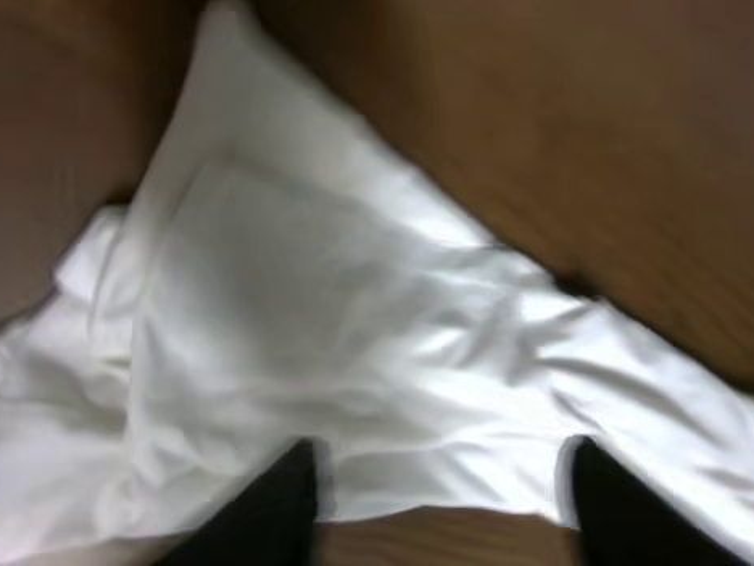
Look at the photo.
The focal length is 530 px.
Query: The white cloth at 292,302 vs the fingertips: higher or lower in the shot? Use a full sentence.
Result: The white cloth at 292,302 is higher in the shot.
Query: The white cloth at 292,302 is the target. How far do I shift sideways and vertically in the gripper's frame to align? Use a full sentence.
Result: It's 0.063 m to the left and 0.033 m down in the gripper's frame.
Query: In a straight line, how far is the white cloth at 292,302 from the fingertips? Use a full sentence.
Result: The gap from the gripper tips to the white cloth at 292,302 is around 0.138 m.
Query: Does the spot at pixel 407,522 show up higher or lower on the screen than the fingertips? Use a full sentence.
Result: In the shot, the spot at pixel 407,522 appears lower than the fingertips.
